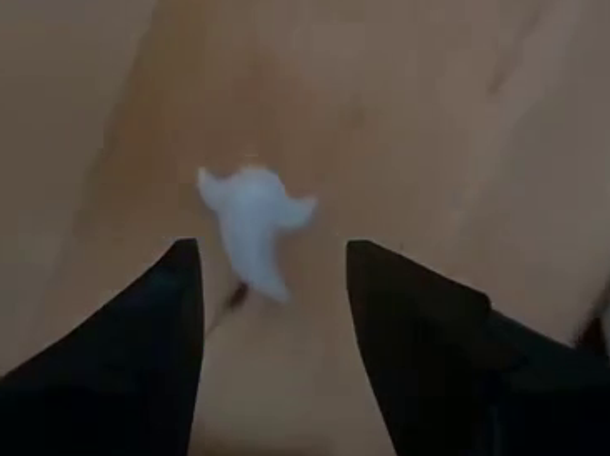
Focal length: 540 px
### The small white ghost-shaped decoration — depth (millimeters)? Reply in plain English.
The picture puts the small white ghost-shaped decoration at a depth of 130 mm.

